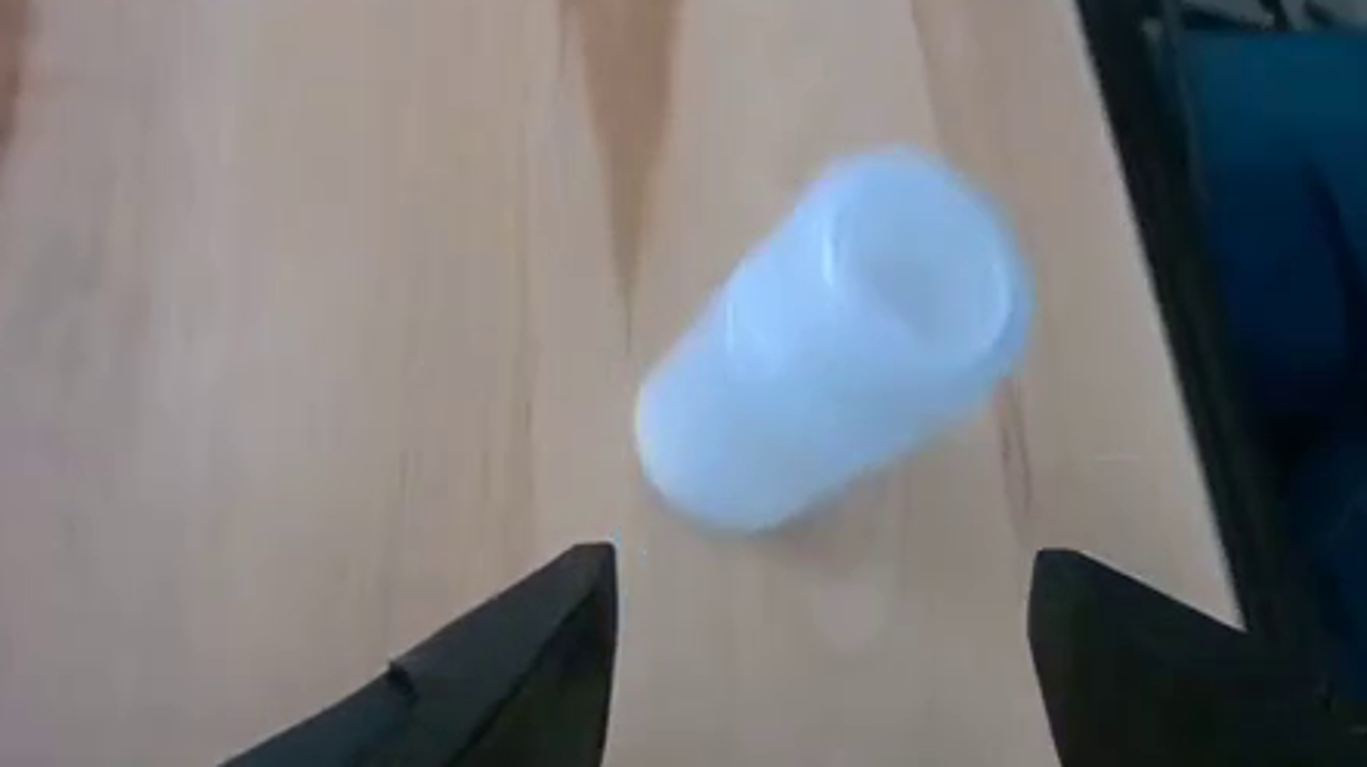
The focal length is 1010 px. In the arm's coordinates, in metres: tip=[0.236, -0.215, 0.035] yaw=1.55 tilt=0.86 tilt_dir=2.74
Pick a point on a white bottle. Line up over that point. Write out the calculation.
White bottle: pixel (833, 347)
Where the gripper would land: (682, 680)
Gap right in the picture ≈ -0.004 m
Gap up in the picture ≈ 0.027 m
Picture right, in the arm's axes = (cos(yaw), sin(yaw)) = (cos(1.55), sin(1.55)) = (0.021, 1.000)
Picture up, in the arm's axes = (-sin(yaw), cos(yaw)) = (-1.000, 0.021)
Move = gap right × picture right + gap up × picture up = -0.004 × (0.021, 1.000) + 0.027 × (-1.000, 0.021) = (-0.027, -0.003) m
New position = tip + move = (0.236, -0.215) + (-0.027, -0.003) = (0.209, -0.218) m
Distance to move = √((-0.027)² + (-0.003)²) = 0.027 m
Lined up before moving (within 0.02 m)? 0.027 ≥ 0.02, so no
